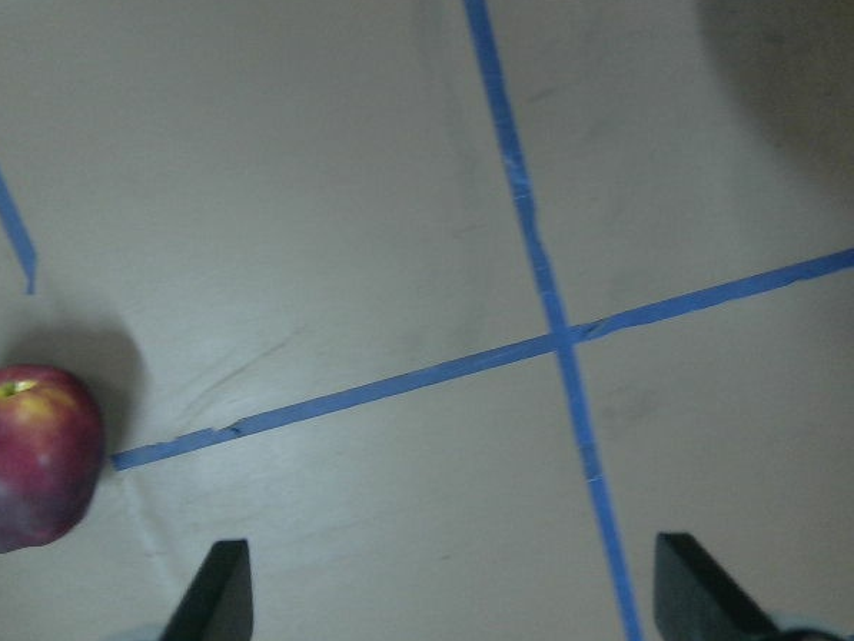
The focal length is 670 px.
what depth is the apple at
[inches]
11.9 inches.

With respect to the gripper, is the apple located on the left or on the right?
Left.

